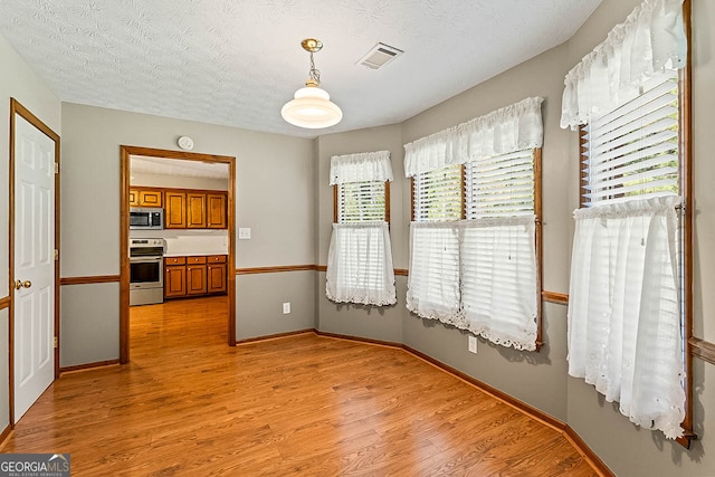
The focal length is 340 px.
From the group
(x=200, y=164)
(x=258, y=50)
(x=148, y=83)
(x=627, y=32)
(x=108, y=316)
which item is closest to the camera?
(x=627, y=32)

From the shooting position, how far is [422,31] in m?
2.08

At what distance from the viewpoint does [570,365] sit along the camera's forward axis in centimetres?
196

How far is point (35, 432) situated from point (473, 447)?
274cm

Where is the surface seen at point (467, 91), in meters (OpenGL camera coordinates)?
(0.93, 1.25, -2.91)

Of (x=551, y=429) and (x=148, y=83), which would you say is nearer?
(x=551, y=429)

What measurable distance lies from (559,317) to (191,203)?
660cm

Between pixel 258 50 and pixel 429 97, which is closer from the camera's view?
pixel 258 50

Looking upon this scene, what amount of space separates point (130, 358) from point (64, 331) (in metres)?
0.64

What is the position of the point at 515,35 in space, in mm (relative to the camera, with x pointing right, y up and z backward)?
(971, 1249, -2109)

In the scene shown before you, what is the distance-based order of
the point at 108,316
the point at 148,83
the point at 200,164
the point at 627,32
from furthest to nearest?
the point at 200,164 > the point at 108,316 > the point at 148,83 > the point at 627,32

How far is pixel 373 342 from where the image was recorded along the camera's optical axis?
3947 mm

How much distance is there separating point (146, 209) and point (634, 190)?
7.08 meters

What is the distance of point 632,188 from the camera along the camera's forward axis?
1.67 m

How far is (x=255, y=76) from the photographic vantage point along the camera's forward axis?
2.67 metres

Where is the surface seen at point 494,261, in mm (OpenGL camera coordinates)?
(1046, -179, -2623)

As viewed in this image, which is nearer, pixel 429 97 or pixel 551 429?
pixel 551 429

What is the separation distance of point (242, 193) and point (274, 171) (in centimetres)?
47

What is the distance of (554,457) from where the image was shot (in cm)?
196

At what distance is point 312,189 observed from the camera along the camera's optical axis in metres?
4.37

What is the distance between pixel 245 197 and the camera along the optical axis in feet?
13.1

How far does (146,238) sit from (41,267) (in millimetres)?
3863

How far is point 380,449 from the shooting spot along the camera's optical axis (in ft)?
6.64
